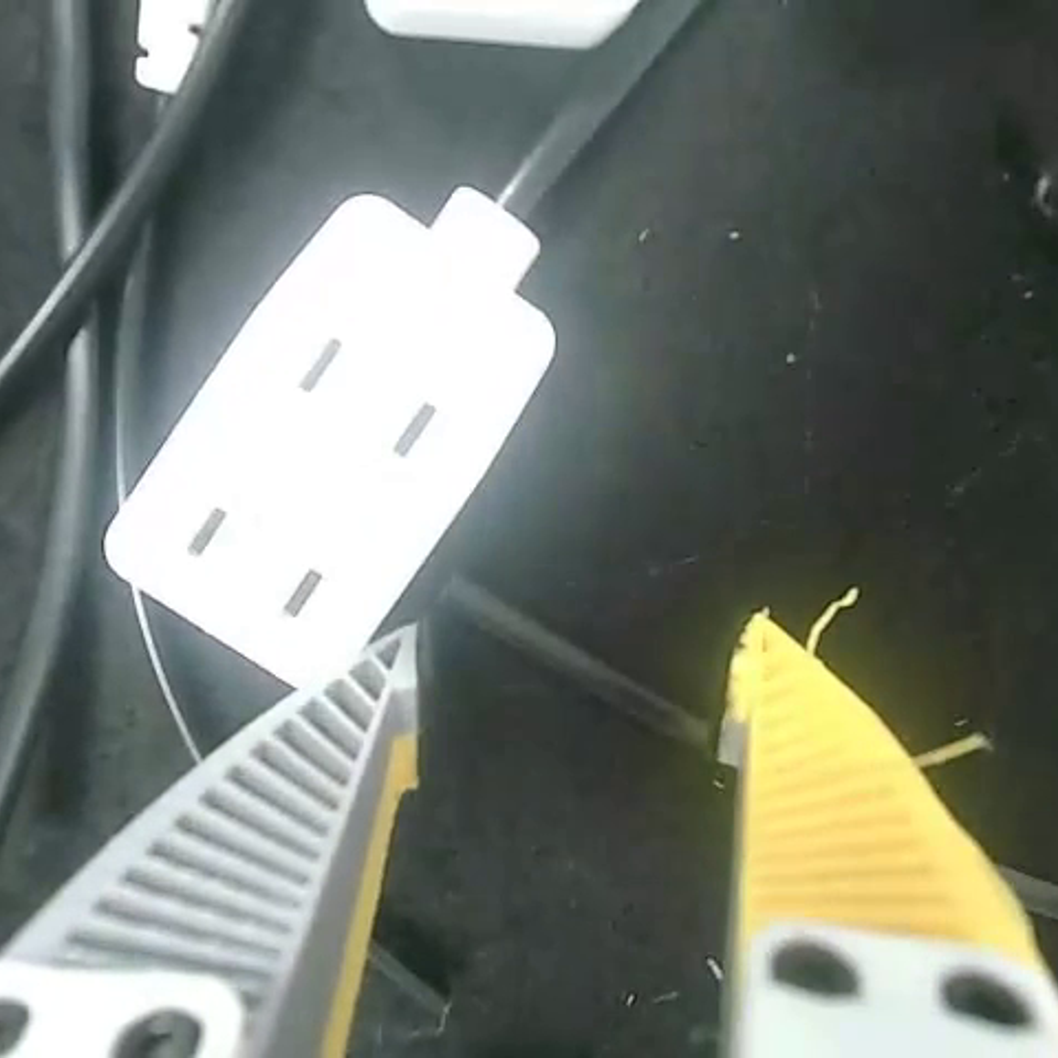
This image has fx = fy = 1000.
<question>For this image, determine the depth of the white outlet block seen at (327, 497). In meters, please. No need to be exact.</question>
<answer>0.11</answer>
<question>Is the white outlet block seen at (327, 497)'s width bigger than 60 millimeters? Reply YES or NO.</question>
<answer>NO</answer>
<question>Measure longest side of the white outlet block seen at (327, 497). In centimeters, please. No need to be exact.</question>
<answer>6</answer>
